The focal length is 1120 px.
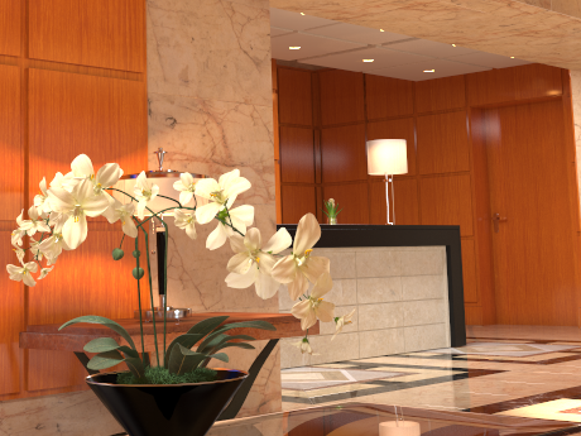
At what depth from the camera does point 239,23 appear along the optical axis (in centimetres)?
662

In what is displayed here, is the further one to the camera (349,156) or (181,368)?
(349,156)

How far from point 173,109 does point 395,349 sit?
15.4 feet

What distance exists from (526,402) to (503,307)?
292 inches

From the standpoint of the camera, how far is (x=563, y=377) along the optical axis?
8.15 meters

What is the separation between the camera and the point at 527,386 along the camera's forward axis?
7668 millimetres

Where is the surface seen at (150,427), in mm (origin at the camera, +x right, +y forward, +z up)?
(-272, 2218, -404)

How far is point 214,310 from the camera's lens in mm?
6363

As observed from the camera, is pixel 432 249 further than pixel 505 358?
Yes

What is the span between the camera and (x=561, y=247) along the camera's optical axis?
1362 cm

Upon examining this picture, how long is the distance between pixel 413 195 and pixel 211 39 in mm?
8438

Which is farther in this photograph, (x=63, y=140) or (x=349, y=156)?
(x=349, y=156)

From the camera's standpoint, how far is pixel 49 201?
2.18 meters

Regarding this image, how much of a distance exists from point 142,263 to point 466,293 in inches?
342

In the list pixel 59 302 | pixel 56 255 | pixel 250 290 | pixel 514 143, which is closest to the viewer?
pixel 56 255

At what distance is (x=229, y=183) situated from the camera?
2115mm

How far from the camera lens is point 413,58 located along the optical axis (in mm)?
11864

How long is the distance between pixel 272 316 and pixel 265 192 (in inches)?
56.3

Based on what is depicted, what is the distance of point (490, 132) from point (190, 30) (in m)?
8.52

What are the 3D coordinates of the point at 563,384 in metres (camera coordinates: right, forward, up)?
(1.81, 7.70, -1.09)

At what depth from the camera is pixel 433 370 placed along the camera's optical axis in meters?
8.77

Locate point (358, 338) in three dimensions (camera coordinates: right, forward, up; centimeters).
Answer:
(58, 986, -102)

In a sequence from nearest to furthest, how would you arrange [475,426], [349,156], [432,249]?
[475,426] < [432,249] < [349,156]
